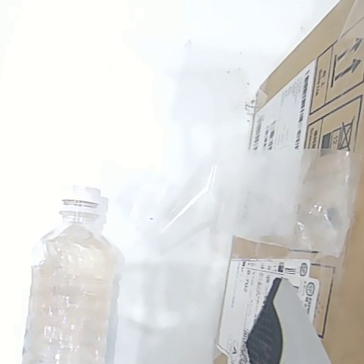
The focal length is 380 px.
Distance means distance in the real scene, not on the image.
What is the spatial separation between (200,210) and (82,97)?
5.45 inches

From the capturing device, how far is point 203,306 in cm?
32.5

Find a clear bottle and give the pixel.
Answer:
[70, 253]

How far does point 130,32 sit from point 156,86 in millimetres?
50

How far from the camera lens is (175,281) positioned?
32.4cm

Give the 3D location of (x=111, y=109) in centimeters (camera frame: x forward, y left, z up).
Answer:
(33.2, 5.9, 6.1)

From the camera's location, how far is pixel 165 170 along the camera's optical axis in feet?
1.096

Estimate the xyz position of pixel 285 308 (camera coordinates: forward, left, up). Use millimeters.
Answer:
(119, -31, -38)

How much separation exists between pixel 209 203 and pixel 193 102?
85mm

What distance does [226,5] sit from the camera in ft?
1.182

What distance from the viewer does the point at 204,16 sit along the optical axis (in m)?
0.356

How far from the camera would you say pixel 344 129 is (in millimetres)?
215

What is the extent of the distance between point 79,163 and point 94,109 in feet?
0.153

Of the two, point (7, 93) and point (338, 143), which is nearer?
point (338, 143)

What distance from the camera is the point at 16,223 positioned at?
0.998 ft

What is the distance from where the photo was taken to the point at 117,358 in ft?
1.003
